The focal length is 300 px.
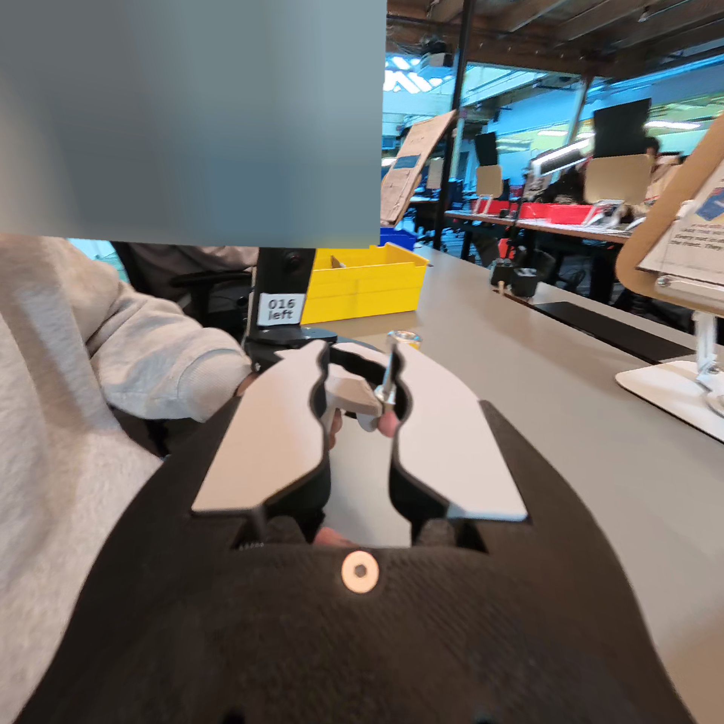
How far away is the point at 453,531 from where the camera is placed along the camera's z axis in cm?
6.3

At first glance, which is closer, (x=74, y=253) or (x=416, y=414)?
(x=416, y=414)

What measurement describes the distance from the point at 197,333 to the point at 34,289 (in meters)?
0.12

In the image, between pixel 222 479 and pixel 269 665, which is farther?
pixel 222 479

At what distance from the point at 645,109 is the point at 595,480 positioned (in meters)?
1.99

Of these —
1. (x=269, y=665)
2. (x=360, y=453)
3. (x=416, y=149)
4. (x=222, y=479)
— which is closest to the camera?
(x=269, y=665)

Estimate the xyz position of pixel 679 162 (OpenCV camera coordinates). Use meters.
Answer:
(1.889, -1.189, 1.808)

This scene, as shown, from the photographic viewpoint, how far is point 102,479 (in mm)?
246

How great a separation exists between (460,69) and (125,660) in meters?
1.95

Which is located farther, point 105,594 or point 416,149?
point 416,149

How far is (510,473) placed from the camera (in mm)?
73

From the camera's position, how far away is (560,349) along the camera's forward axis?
1.608ft

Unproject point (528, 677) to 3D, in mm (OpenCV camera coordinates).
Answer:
(22, 42, 41)

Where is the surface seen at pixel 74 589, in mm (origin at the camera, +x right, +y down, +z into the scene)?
(-174, 138, 184)

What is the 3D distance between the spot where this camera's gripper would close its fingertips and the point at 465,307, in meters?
0.57

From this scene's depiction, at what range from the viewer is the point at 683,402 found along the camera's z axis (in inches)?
14.35

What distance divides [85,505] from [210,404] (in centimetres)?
11.3

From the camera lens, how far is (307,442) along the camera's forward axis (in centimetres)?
8.0

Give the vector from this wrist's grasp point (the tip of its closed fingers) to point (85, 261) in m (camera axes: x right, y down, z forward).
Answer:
(-0.283, -0.096, 0.166)

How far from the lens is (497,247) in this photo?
3.52m

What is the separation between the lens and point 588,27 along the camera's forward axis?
4891 millimetres

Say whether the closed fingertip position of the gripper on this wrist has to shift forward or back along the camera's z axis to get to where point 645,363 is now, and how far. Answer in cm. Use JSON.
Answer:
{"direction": "forward", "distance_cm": 30.7}

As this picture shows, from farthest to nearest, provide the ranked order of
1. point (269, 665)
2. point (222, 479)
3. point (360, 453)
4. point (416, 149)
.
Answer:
1. point (416, 149)
2. point (360, 453)
3. point (222, 479)
4. point (269, 665)

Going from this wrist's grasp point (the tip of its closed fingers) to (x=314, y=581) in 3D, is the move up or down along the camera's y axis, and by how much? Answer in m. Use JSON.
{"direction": "down", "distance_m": 0.043}

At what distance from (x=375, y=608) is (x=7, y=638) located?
22.1cm

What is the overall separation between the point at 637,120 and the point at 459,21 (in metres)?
5.41

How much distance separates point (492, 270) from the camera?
79.1 centimetres
